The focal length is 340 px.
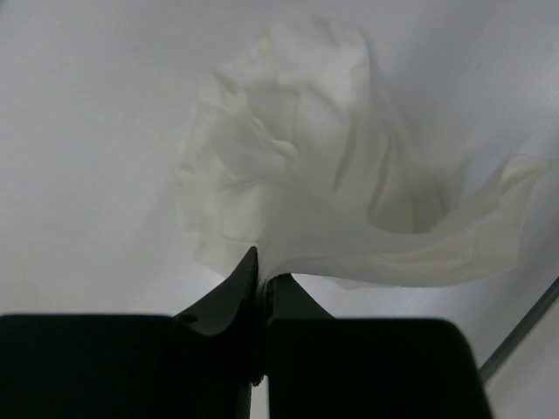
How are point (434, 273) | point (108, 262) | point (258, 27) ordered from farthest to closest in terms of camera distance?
1. point (108, 262)
2. point (258, 27)
3. point (434, 273)

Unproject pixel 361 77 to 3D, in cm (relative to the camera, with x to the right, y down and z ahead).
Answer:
(8.8, -14.7, 37.0)

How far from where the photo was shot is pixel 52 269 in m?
0.445

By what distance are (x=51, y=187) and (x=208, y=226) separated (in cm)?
22.5

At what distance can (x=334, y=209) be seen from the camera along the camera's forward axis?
1.235 ft

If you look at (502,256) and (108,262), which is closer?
(502,256)

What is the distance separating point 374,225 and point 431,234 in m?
0.059

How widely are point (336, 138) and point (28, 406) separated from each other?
36.8cm

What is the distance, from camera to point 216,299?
8.8 cm

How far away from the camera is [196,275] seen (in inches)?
15.85

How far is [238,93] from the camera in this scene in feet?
1.289

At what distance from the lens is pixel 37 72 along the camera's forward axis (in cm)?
42.9

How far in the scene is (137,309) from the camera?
0.431 metres

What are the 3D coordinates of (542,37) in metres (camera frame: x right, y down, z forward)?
(0.271, -0.180, 0.350)

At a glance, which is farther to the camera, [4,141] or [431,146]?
[4,141]

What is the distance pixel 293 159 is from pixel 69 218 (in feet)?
0.975

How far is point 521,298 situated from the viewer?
0.369 metres

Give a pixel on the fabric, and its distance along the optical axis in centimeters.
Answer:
(314, 191), 38.2 centimeters
